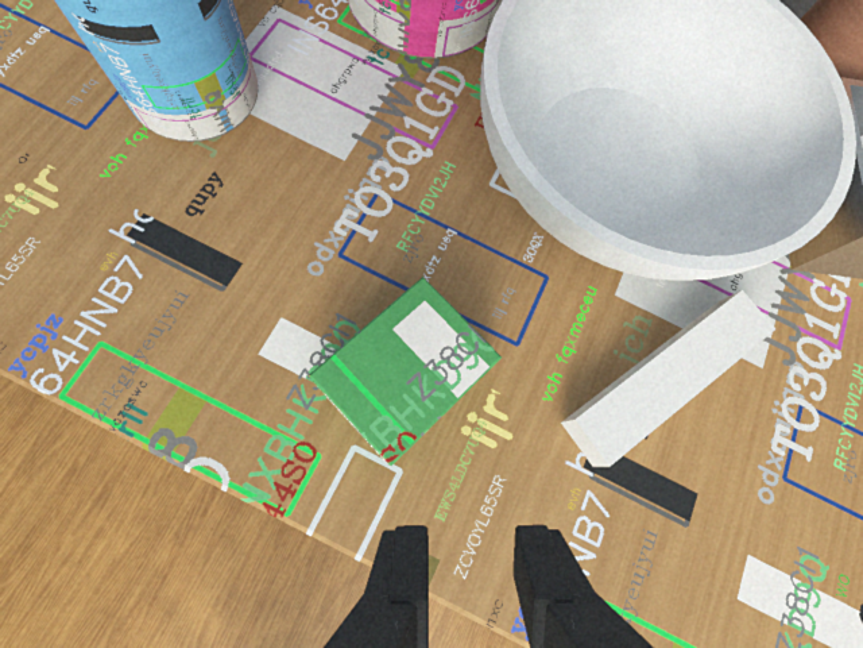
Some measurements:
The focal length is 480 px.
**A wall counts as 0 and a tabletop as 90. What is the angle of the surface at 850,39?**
2°.

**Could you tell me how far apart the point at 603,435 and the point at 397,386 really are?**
7.7 centimeters.

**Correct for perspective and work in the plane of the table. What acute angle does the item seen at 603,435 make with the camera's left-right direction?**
35°.

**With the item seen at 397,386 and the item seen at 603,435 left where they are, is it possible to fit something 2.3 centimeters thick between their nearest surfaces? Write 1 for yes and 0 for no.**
1

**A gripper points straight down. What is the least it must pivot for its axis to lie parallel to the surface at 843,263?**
0°.

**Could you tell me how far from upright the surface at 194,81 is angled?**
0°.

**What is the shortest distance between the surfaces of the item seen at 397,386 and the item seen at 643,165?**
4.5 centimeters.

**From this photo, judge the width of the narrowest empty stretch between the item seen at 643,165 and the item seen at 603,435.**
1.4 centimeters.

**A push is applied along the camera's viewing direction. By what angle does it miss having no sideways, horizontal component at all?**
17°.

